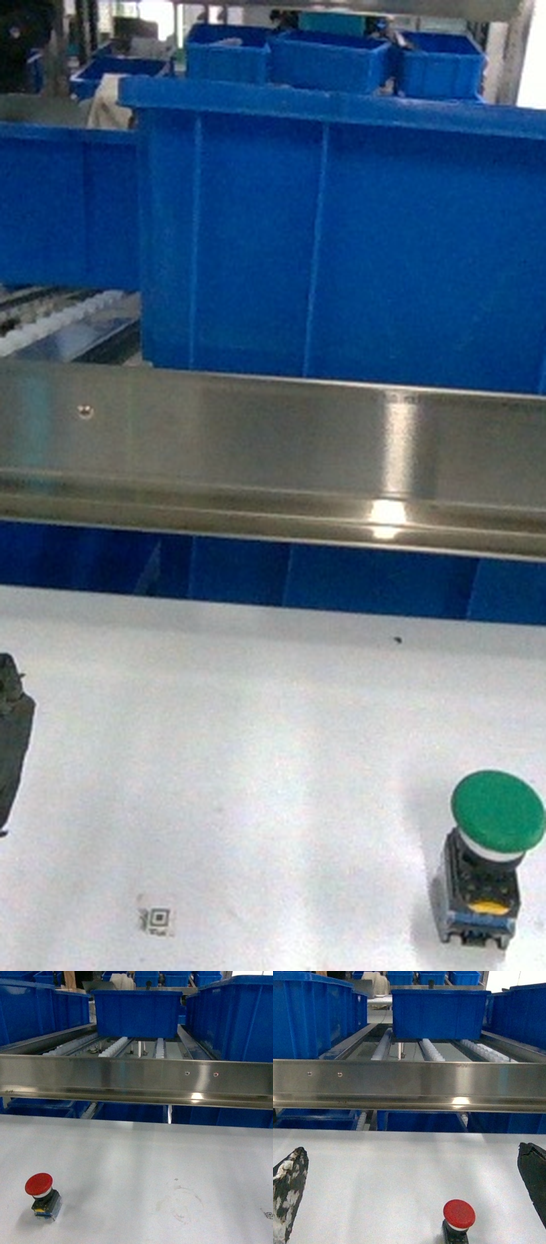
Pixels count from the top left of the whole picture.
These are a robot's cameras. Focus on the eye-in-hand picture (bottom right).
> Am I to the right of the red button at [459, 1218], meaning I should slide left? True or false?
false
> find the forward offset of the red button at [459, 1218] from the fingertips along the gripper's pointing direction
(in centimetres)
11.0 cm
